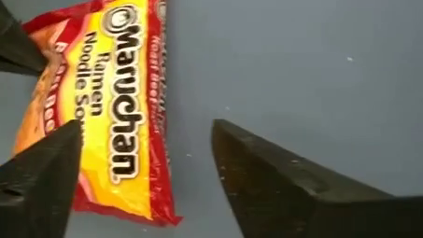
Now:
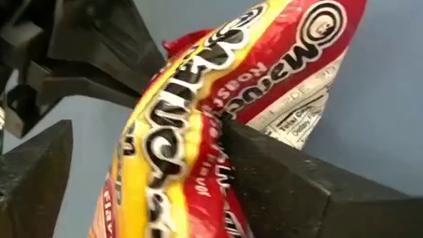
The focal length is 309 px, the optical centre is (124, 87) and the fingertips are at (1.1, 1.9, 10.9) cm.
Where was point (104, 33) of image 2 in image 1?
out of view
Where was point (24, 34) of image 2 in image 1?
out of view
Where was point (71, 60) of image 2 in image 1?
out of view
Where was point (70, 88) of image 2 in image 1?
out of view
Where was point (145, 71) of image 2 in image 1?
[9, 41]
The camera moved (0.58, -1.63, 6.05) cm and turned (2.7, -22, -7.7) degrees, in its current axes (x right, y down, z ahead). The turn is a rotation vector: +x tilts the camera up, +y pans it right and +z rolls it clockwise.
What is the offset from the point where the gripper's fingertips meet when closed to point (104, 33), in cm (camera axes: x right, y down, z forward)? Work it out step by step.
In image 1: out of view, so can't triangulate
Estimated depth ≈ 15.5 cm
Right of the camera = (x - centre x) * depth / focal length = (104 - 124) * 15.5 / 309 = -1.0 cm
Down from the camera = (y - centre y) * depth / focal length = (33 - 87) * 15.5 / 309 = -2.7 cm
Offset = (right, down, depth) - fingertips = (-1.0, -2.7, 15.5) - (1.1, 1.9, 10.9) = (-2.1, -4.6, 4.6) cm
Between the fingers? no
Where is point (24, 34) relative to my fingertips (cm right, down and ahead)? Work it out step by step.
In image 1: out of view, so can't triangulate
Estimated depth ≈ 15.1 cm
Right of the camera = (x - centre x) * depth / focal length = (24 - 124) * 15.1 / 309 = -4.9 cm
Down from the camera = (y - centre y) * depth / focal length = (34 - 87) * 15.1 / 309 = -2.6 cm
Offset = (right, down, depth) - fingertips = (-4.9, -2.6, 15.1) - (1.1, 1.9, 10.9) = (-6.0, -4.5, 4.2) cm
Between the fingers? no
